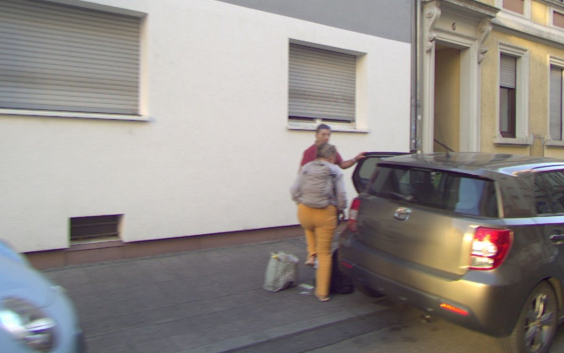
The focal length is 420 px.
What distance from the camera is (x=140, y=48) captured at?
213 inches

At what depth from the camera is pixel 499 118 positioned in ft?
37.5

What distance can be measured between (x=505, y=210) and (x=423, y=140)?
566 cm

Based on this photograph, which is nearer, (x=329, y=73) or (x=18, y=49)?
(x=18, y=49)

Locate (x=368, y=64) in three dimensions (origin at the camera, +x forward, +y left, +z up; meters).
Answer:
(7.61, -1.57, 1.95)

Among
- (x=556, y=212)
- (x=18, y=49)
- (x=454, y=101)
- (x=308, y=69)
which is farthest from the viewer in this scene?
(x=454, y=101)

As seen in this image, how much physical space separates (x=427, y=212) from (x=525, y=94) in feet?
31.2

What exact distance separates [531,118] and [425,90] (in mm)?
4528

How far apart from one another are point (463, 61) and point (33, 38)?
8.59 m

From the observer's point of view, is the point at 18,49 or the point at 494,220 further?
the point at 18,49

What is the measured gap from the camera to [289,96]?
696cm

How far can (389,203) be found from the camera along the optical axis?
369 cm

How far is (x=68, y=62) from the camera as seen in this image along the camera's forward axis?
4939 mm

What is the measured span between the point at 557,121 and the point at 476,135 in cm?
449

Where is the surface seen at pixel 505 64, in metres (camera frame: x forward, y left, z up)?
(10.86, -5.64, 2.75)

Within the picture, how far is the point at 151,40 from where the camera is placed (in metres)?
5.26

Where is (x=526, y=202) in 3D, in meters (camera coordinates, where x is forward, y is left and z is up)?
(3.35, -1.86, -0.19)

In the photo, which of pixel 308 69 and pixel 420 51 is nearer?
pixel 308 69

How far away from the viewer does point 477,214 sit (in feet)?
10.6

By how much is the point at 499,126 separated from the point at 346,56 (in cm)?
595

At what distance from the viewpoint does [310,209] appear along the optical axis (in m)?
4.26

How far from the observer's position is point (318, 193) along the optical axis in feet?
13.6

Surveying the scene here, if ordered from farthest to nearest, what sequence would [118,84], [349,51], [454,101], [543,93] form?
[543,93], [454,101], [349,51], [118,84]
